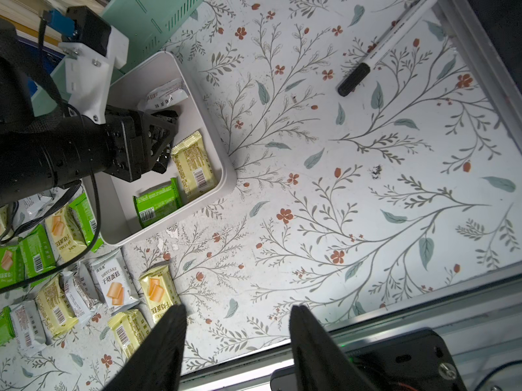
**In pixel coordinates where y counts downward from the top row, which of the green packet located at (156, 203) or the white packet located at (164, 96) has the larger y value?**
the green packet

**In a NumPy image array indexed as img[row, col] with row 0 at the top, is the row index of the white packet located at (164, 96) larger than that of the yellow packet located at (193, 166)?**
no

